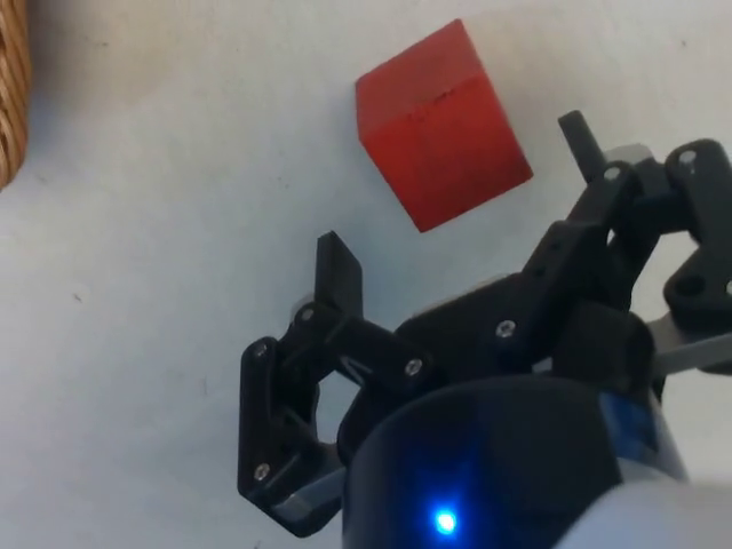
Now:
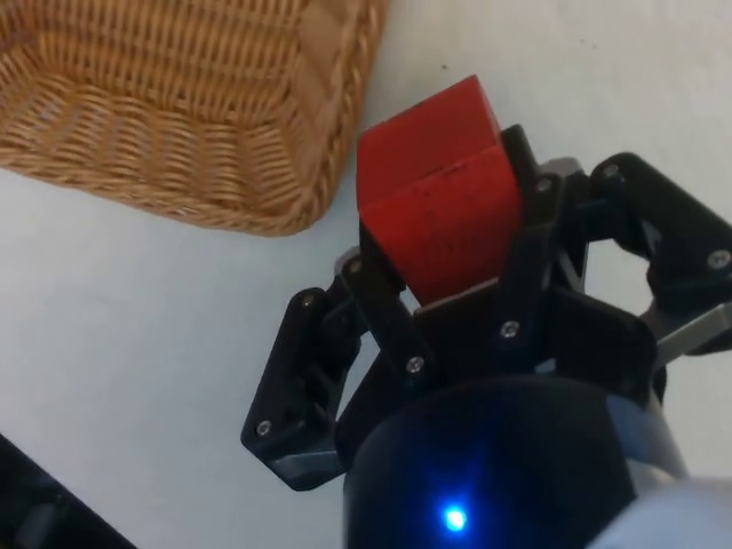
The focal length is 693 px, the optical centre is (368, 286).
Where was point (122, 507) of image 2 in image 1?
out of view
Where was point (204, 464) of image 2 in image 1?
[12, 499]
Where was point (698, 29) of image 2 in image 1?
out of view
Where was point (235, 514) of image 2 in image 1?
out of view
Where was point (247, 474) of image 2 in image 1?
[68, 504]
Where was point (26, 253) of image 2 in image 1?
out of view
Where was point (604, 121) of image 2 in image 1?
[412, 21]
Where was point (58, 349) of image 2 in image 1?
out of view
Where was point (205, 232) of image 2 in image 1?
out of view
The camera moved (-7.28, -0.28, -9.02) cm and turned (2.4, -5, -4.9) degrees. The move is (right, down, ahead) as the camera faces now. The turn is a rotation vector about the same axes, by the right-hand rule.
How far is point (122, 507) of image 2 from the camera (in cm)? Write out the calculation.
In image 1: out of view, so can't triangulate
Depth ≈ 61.0 cm
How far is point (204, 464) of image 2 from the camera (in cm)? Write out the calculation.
In image 1: (12, 499)
Lens distortion: small
Without the rotation = (12, 499) rotated by (-2.4, 5, 4.9) degrees = (64, 494)
Shift in x = 64 - 204 = -140 px
Pixels from centre = 64 - 368 = -304 px
Depth = (focal length · move right - pixels from centre · move ahead) / shift = (693 · (-7.28) - (-304) · (-9.02)) / (-140) = (-5045.04 - 2742.08) / (-140) = -7787.12 / (-140) = 55.6 cm
